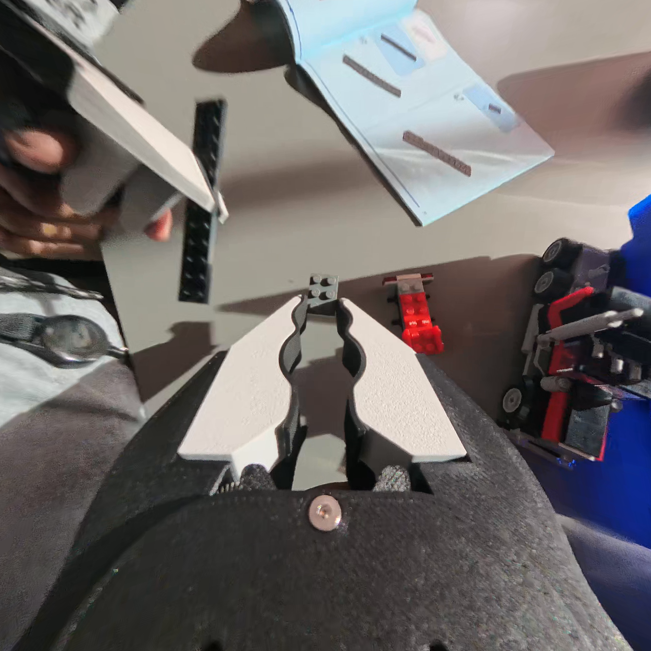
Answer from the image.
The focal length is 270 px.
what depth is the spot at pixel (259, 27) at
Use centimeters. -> Roughly 26.1 cm from the viewpoint.
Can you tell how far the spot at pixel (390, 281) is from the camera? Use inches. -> The camera is 7.1 in from the spot at pixel (390, 281).
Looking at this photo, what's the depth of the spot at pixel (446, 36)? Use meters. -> Somewhere near 0.251 m.
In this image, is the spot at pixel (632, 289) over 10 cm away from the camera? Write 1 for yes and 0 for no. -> 1
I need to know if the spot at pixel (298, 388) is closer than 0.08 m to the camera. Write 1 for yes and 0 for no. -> 0
